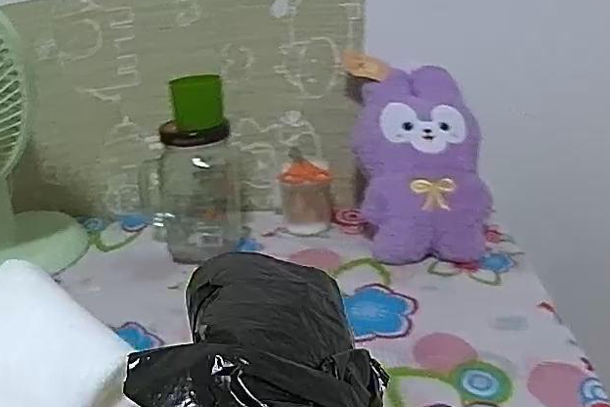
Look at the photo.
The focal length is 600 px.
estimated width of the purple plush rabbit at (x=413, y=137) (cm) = 11.7
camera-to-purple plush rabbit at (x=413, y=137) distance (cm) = 58.6
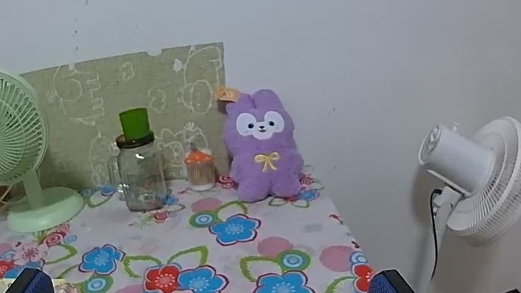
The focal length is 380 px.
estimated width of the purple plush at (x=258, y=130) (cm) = 12.3
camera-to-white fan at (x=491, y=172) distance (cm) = 61.4
